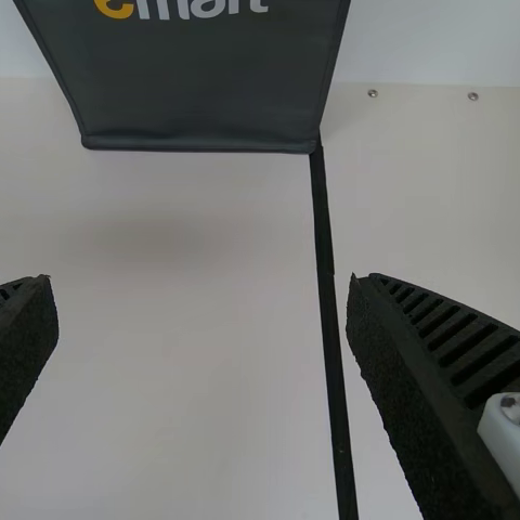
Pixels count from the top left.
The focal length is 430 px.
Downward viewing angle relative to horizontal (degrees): 65 deg
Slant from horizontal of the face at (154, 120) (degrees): 89 deg
